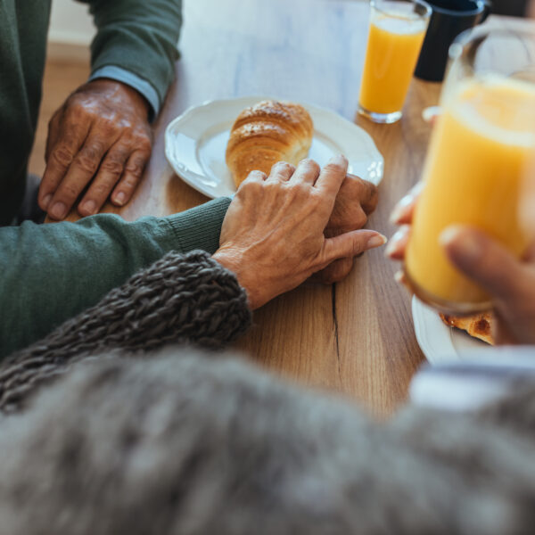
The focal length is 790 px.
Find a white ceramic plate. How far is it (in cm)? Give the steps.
Position in the image: (213, 134)
Opposite edges: (165, 144), (374, 144)
Apparent size = 374 - 165 = 209 px
Physical size ≈ 21.4 cm
Distance from the camera = focal length · physical size / apparent size = 790 · 21.4 / 209 = 80.9 cm
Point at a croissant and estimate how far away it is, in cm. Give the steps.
Position in the image: (267, 137)
Opposite edges: (226, 162), (309, 115)
Apparent size = √((309 - 226)² + (162 - 115)²) = 95 px
Physical size ≈ 9.2 cm
Distance from the camera = focal length · physical size / apparent size = 790 · 9.2 / 95 = 76.5 cm
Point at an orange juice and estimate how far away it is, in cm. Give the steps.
Position in the image: (390, 61)
Opposite edges: (376, 112), (403, 15)
Apparent size = √((403 - 376)² + (112 - 15)²) = 101 px
Physical size ≈ 10.8 cm
Distance from the camera = focal length · physical size / apparent size = 790 · 10.8 / 101 = 84.5 cm
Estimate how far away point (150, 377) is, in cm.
40.6
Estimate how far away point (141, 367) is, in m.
0.41
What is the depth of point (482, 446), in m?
0.39
